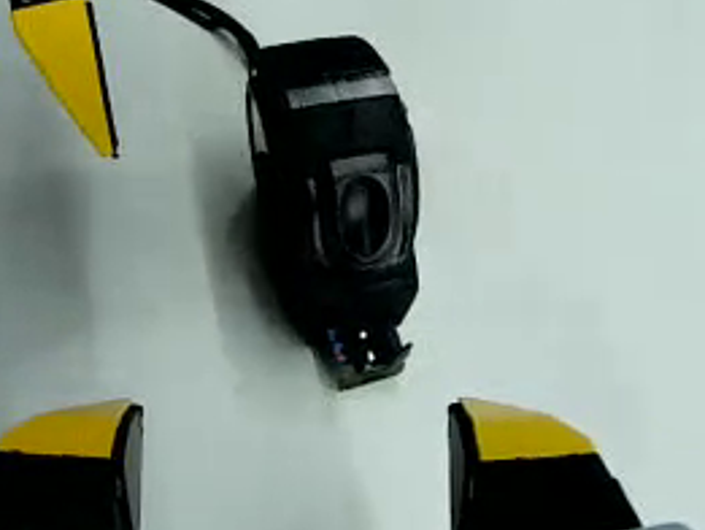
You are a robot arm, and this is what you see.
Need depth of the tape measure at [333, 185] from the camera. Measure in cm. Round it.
Looks like 17 cm.

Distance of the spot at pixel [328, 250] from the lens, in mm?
Roughly 175 mm from the viewpoint.

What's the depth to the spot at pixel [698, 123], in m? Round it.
Its depth is about 0.29 m.

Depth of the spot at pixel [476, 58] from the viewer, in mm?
Maybe 306 mm.

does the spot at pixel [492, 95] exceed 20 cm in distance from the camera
yes

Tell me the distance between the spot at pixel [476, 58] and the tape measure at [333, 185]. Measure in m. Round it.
I get 0.18 m.

